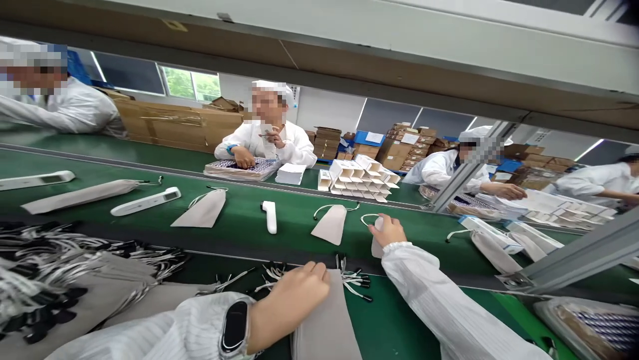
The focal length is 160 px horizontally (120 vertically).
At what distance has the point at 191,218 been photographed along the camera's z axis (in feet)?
1.28

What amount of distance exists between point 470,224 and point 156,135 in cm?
170.3

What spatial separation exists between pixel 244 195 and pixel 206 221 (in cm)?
17.2

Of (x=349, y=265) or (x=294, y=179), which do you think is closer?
(x=349, y=265)

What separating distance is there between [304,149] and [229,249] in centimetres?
71.3

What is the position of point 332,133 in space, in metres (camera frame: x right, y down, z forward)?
(0.174, -1.351, 3.297)

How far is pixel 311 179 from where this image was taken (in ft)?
3.03

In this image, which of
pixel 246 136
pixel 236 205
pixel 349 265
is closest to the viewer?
pixel 349 265

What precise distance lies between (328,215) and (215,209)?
324 mm

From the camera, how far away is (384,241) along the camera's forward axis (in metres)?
0.32

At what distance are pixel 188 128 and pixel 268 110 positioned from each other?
0.48 m

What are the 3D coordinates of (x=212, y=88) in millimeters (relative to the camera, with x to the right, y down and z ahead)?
(-4864, -5394, 6756)

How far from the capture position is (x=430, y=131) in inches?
127.76

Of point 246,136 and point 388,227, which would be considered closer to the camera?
point 388,227

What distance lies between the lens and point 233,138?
85.8 cm

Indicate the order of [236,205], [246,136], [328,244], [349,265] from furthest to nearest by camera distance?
[246,136] → [236,205] → [328,244] → [349,265]

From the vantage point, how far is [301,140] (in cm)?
91.5

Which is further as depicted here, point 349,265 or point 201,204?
point 201,204

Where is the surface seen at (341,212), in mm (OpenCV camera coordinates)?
(54, 128, 488)

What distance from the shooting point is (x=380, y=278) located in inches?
12.31

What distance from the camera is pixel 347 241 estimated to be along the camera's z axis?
41.2cm

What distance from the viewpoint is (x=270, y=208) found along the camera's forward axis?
46.4cm

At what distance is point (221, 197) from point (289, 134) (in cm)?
61.0
